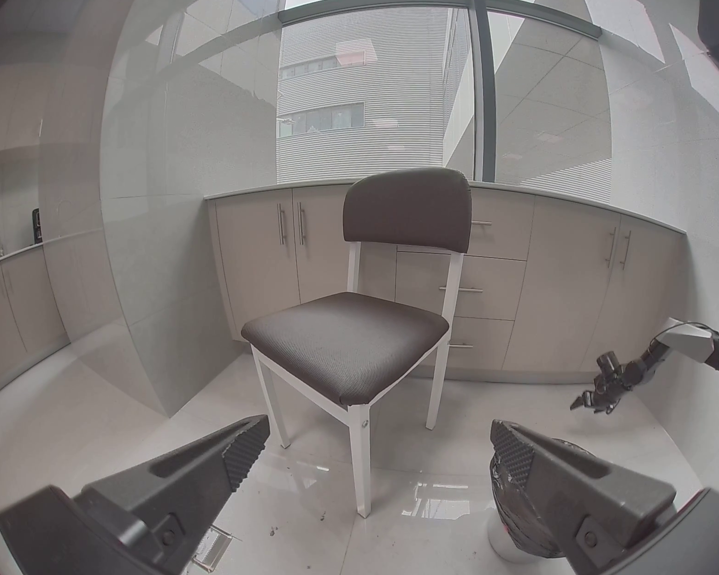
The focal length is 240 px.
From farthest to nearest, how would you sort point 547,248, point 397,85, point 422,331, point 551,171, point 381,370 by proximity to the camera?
point 397,85
point 551,171
point 547,248
point 422,331
point 381,370

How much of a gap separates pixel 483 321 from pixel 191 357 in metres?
1.168

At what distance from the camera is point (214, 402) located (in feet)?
2.715

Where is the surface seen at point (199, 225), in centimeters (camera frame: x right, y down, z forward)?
(-66.5, -26.3, 87.8)

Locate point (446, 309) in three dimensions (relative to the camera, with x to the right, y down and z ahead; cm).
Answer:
(22.2, 5.5, 58.4)

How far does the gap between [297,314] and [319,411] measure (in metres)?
0.470

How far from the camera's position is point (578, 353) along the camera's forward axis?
0.721 metres

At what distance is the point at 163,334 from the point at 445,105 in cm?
170.5

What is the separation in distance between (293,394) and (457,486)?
689mm

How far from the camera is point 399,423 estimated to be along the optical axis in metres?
0.750

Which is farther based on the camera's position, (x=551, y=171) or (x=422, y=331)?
(x=551, y=171)

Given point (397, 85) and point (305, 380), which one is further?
point (397, 85)

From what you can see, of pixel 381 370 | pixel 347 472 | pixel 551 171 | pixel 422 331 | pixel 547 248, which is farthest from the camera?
pixel 551 171

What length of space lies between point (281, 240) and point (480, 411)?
0.995m

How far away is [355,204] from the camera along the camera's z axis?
2.291 feet

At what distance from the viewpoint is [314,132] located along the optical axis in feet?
4.240

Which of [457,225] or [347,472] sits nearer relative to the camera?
[457,225]

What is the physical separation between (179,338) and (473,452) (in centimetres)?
113.6

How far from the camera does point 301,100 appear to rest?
4.073 feet

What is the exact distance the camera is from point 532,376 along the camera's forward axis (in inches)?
33.53

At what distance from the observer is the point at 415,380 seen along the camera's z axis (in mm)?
973

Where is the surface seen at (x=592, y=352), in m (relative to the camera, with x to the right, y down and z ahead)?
(0.972, 0.258, 0.703)

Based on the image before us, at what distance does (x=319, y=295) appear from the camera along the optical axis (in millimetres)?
928
